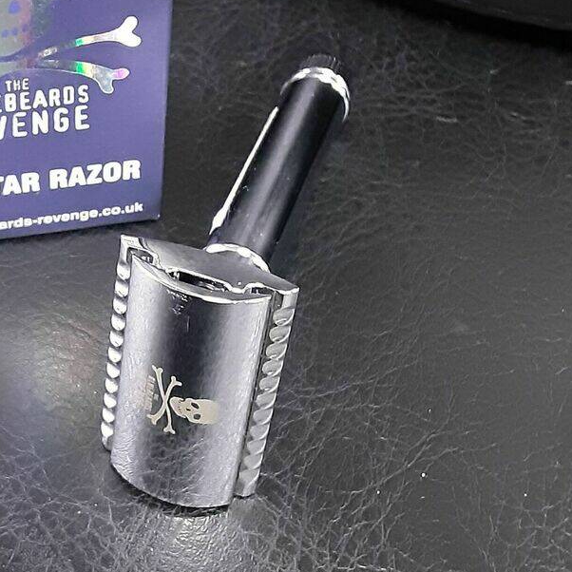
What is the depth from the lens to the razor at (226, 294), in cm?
21.3
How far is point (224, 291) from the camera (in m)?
0.200
